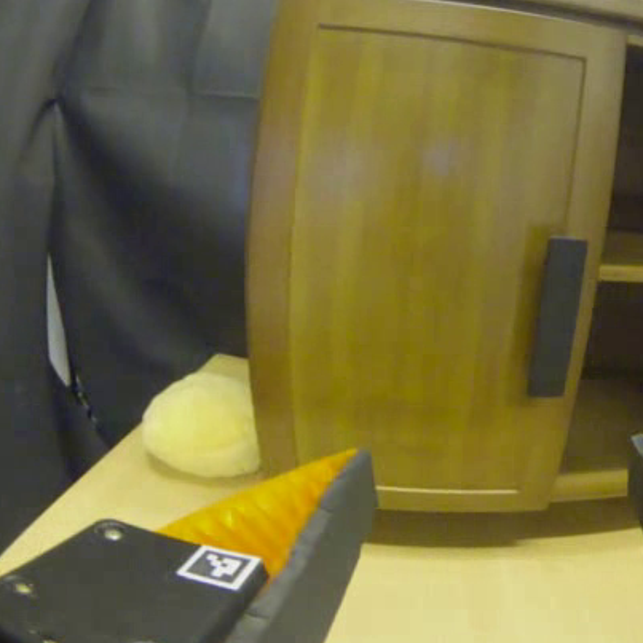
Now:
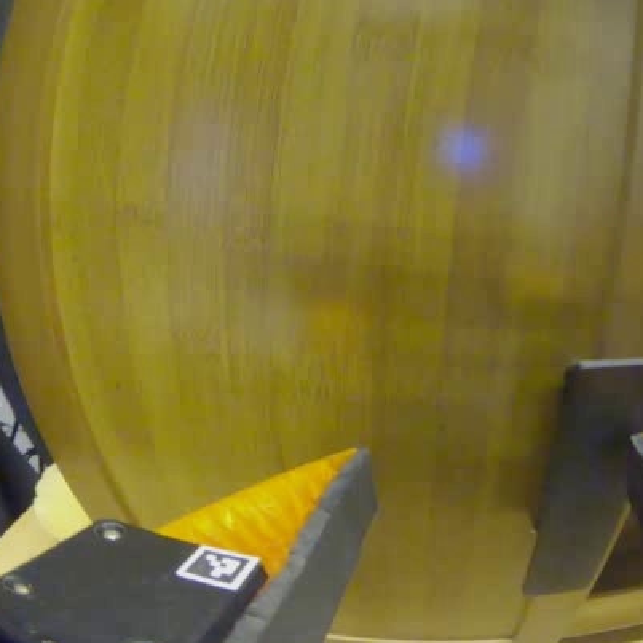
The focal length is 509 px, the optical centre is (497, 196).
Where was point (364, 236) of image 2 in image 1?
[461, 185]
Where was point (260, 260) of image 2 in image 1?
[417, 195]
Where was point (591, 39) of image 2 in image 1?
[556, 105]
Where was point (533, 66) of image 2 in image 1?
[532, 117]
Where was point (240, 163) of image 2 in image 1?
[411, 154]
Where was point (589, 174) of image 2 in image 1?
[554, 162]
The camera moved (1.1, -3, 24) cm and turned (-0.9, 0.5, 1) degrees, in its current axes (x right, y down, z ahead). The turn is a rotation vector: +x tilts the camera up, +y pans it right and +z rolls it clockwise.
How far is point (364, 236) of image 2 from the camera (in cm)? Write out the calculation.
In image 1: (461, 185)
Lens distortion: too large to triangulate
Depth by eye ≈ 15.9 cm
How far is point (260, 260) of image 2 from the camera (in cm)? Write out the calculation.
In image 1: (417, 195)
Lens distortion: too large to triangulate
Depth by eye ≈ 15.2 cm
